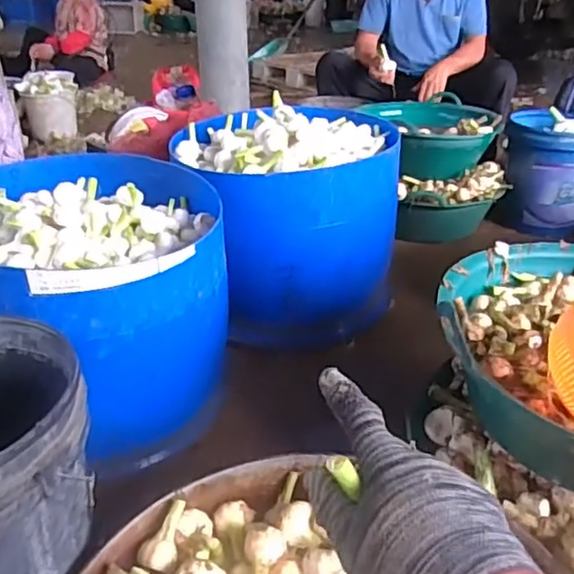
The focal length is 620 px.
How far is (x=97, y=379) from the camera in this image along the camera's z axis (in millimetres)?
1072

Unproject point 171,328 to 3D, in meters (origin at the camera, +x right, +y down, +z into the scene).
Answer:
(-0.205, 0.073, 1.112)

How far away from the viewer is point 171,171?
140.7 cm

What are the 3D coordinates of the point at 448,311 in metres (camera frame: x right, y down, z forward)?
(0.235, 0.035, 0.901)

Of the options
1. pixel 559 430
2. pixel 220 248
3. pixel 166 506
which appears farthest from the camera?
pixel 220 248

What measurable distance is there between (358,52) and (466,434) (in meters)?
2.09

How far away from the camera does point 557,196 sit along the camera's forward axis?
6.973ft

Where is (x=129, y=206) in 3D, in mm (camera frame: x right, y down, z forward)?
(-329, -170, 1298)

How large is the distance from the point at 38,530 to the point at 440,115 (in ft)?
6.47

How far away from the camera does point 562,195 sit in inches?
83.28

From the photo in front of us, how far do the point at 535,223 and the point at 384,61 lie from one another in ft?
2.78

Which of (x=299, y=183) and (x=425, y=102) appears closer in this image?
(x=299, y=183)

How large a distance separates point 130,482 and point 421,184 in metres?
1.34

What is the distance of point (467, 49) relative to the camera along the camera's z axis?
255.5cm

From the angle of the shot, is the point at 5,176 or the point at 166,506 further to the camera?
the point at 5,176

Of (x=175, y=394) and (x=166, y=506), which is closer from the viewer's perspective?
(x=166, y=506)

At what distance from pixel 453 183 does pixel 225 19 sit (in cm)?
91.5

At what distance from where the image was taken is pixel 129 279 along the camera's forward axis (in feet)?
3.24

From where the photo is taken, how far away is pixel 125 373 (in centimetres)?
110.0

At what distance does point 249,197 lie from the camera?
1.33 metres

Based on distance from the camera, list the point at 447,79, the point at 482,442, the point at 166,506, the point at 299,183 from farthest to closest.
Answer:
the point at 447,79 > the point at 299,183 > the point at 482,442 > the point at 166,506

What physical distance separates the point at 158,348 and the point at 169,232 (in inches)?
10.59

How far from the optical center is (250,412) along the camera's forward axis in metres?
1.43
